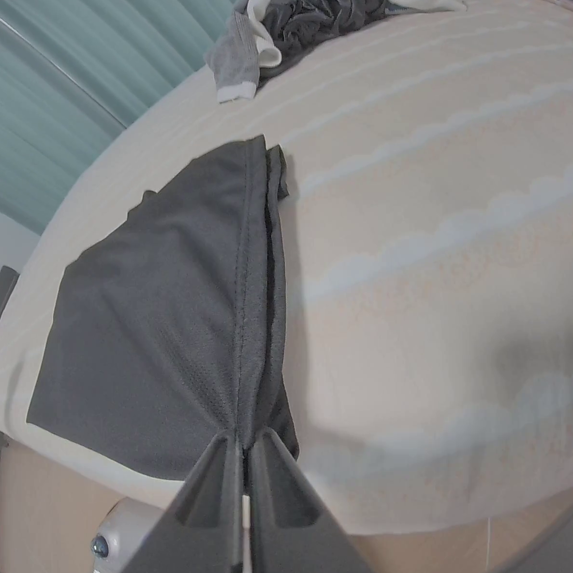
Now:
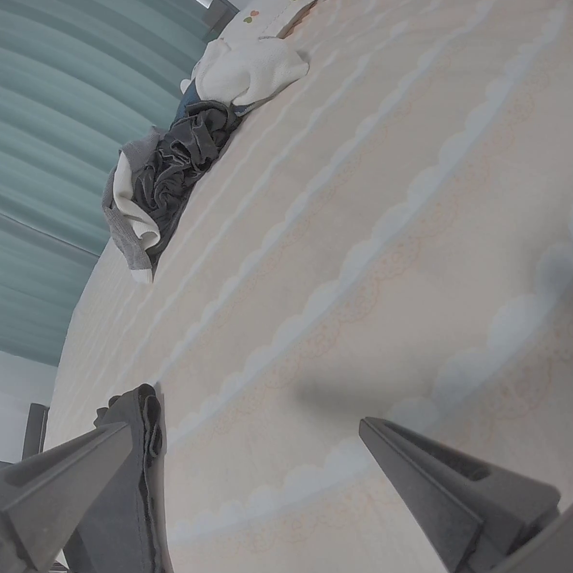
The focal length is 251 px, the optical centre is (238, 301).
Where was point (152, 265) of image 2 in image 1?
[259, 83]
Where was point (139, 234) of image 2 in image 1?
[260, 49]
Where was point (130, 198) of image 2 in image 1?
[260, 20]
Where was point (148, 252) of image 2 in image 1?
[261, 70]
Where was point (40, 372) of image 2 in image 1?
[21, 236]
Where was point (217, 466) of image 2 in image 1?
[421, 185]
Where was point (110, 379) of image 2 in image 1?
[155, 184]
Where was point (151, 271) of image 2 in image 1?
[255, 87]
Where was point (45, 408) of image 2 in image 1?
[15, 273]
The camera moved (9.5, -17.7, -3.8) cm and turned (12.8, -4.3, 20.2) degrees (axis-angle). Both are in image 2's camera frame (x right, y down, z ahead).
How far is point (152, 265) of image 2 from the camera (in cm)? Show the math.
Same point in image 1: (259, 83)
Lens distortion: too large to triangulate
Depth ≈ 39.3 cm
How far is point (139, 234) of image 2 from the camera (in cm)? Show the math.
Same point in image 1: (260, 49)
Lens distortion: too large to triangulate
Depth ≈ 36.6 cm
